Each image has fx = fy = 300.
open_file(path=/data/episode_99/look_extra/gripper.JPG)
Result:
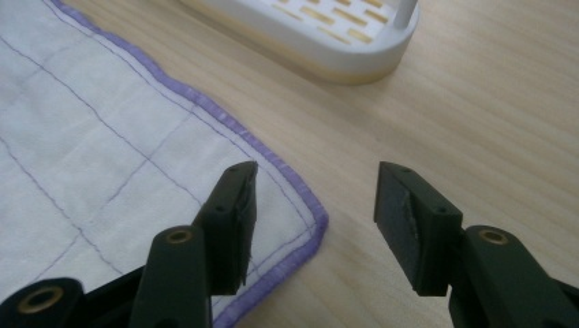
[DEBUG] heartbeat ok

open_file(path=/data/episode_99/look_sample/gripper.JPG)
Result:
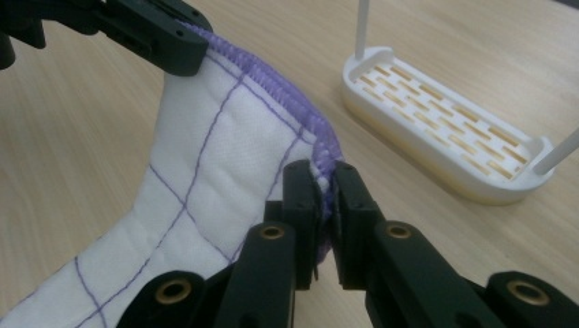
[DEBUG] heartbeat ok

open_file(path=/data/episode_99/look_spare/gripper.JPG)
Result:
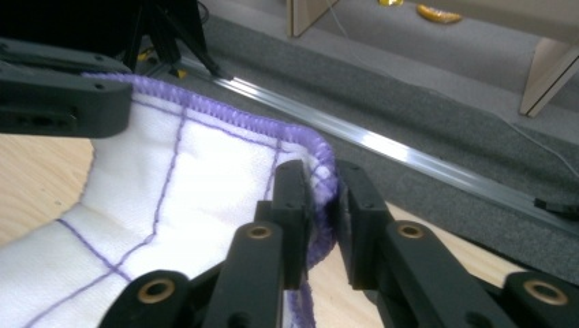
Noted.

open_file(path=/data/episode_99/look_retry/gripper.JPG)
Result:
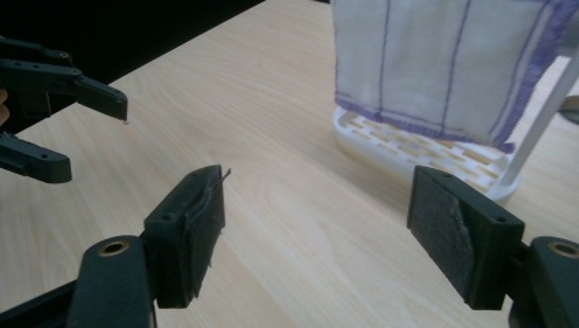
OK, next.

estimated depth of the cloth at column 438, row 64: 172 millimetres.
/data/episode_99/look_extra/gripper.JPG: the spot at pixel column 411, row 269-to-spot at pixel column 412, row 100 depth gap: 83 millimetres.
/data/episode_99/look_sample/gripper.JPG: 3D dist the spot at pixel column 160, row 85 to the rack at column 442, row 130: 266 millimetres.
